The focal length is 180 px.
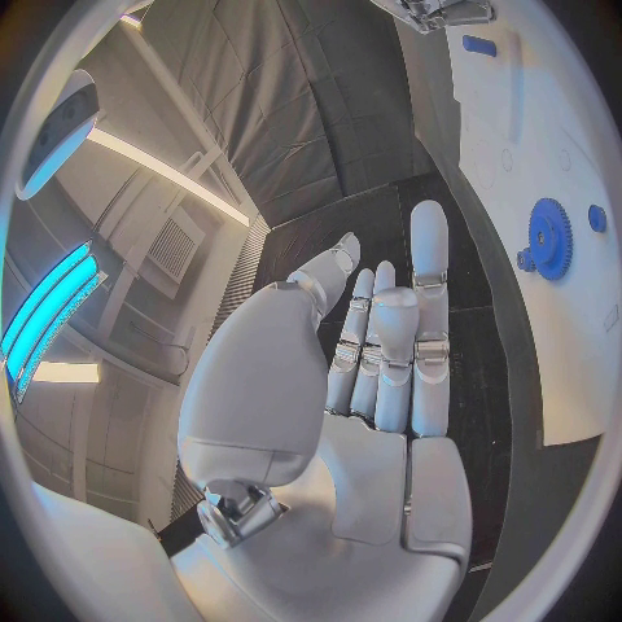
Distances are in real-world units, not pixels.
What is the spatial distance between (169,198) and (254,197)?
1.089 meters

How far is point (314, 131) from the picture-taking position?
89.1 centimetres

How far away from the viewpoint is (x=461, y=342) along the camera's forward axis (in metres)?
0.586

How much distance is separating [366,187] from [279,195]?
2.201ft

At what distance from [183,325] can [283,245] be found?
134.0cm

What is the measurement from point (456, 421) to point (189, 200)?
9.469 feet

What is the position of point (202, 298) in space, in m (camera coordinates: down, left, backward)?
(-0.117, 1.261, -1.786)

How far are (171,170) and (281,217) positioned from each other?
1068mm

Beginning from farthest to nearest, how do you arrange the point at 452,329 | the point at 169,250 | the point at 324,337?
the point at 169,250 → the point at 324,337 → the point at 452,329

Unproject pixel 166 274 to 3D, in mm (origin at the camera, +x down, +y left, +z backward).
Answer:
(-348, 1706, -1620)

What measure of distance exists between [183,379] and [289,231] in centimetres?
155.0

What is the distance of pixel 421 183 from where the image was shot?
946 mm

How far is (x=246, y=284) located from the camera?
146.7 centimetres

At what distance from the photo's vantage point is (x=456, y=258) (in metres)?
0.703

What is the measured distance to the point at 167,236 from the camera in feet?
5.230

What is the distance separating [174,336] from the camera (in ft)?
5.293

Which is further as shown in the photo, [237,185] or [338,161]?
[237,185]

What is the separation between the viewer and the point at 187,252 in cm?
182.3

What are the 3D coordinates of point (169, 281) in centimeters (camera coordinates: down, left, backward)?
(-27.8, 168.8, -165.5)

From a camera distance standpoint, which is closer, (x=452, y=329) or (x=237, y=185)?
(x=452, y=329)

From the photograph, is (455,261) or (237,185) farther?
(237,185)

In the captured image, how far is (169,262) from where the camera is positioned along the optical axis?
1638 mm

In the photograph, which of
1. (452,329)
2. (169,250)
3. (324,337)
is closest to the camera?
(452,329)
